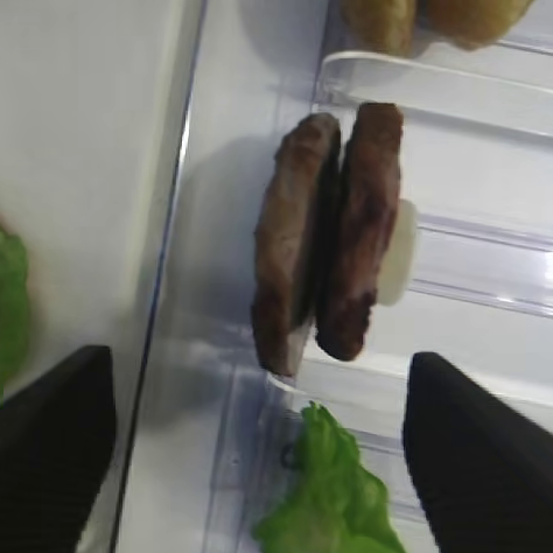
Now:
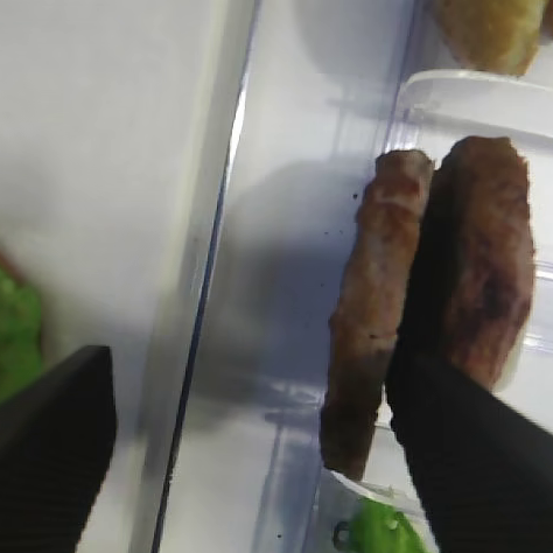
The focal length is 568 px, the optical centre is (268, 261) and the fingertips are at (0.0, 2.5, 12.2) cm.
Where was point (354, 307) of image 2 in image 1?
[270, 218]
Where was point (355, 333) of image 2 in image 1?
[271, 238]
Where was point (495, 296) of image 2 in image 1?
[371, 208]
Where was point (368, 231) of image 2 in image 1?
[282, 165]
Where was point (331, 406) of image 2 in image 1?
[258, 300]
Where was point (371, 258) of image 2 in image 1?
[283, 183]
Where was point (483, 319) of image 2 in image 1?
[364, 225]
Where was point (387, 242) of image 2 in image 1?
[295, 170]
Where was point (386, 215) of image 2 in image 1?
[295, 152]
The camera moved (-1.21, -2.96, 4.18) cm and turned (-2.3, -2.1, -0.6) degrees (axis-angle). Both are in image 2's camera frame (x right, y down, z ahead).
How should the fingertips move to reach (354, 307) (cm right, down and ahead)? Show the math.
Match in image 1: (270, 218)
Lens distortion: small
With the camera's turn undone = (270, 218) rotated by (2.3, 2.1, 0.6) degrees = (291, 195)
Parallax in y = 195 - 307 = -112 px
Pixels from centre = 195 - 261 = -66 px
Depth = (focal length · move down - pixels from centre · move ahead) / parallax = (568 · (-2.96) - (-66) · 4.18) / (-112) = (-1681.28 - (-275.88)) / (-112) = -1405.4 / (-112) = 12.5 cm
Right of the camera = (x - centre x) · depth / focal length = (354 - 268) · 12.5 / 568 = 1.9 cm
Down from the camera = (y - centre y) · depth / focal length = (307 - 261) · 12.5 / 568 = 1.0 cm
From the fingertips = (right, down, depth) - fingertips = (1.9, 1.0, 12.5) - (0.0, 2.5, 12.2) = (1.9, -1.5, 0.3) cm
If I closed now, would that point be between the fingertips? maybe
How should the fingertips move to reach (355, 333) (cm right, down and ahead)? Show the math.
Match in image 1: (271, 238)
Lens distortion: small
With the camera's turn undone = (271, 238) rotated by (2.3, 2.1, 0.6) degrees = (292, 215)
Parallax in y = 215 - 333 = -118 px
Pixels from centre = 215 - 261 = -46 px
Depth = (focal length · move down - pixels from centre · move ahead) / parallax = (568 · (-2.96) - (-46) · 4.18) / (-118) = (-1681.28 - (-192.28)) / (-118) = -1489 / (-118) = 12.6 cm
Right of the camera = (x - centre x) · depth / focal length = (355 - 268) · 12.6 / 568 = 1.9 cm
Down from the camera = (y - centre y) · depth / focal length = (333 - 261) · 12.6 / 568 = 1.6 cm
From the fingertips = (right, down, depth) - fingertips = (1.9, 1.6, 12.6) - (0.0, 2.5, 12.2) = (1.9, -0.9, 0.4) cm
If I closed now, would that point be between the fingertips? maybe
